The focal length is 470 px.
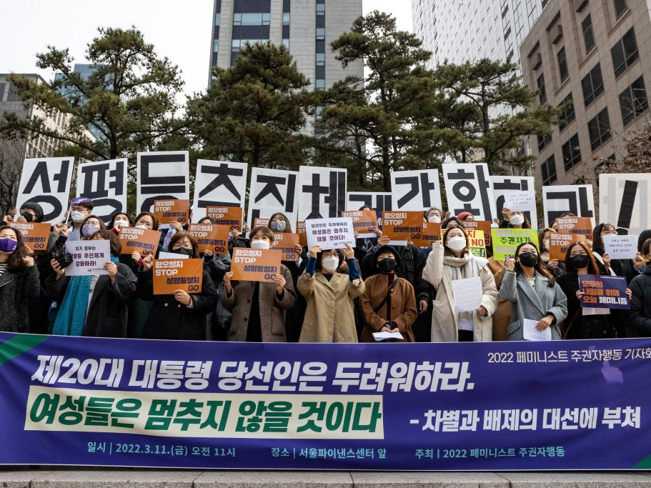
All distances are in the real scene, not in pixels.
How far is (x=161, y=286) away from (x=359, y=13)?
46094 mm

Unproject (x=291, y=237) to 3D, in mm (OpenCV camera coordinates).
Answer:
(-430, -82, 5979)

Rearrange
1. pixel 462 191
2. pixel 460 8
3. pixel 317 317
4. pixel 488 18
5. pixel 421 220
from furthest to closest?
pixel 460 8, pixel 488 18, pixel 462 191, pixel 421 220, pixel 317 317

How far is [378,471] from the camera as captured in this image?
150 inches

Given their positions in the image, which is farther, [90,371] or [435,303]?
[435,303]

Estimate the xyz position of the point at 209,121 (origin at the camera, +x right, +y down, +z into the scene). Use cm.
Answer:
(-413, -434, 1662)

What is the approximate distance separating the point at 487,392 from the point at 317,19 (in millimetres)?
45404

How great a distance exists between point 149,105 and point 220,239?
11.6 meters

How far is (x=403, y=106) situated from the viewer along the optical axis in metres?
18.2

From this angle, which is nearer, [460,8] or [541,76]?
[541,76]

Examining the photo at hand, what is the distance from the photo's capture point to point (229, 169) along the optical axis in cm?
831

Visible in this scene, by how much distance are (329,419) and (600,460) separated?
224 centimetres

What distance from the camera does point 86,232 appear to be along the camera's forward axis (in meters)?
5.31

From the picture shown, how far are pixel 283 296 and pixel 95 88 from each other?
14278mm

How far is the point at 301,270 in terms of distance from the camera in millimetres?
6025

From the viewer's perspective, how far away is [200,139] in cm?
1757

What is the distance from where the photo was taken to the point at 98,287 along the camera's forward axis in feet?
15.6

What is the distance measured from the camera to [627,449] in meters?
3.85

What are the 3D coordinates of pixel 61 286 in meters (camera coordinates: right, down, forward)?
(-2.67, 0.43, 4.74)

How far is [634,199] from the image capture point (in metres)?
7.66

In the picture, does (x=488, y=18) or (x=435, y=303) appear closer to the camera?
(x=435, y=303)

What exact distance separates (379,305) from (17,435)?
346cm

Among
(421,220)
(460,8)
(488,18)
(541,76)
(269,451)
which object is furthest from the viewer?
(460,8)
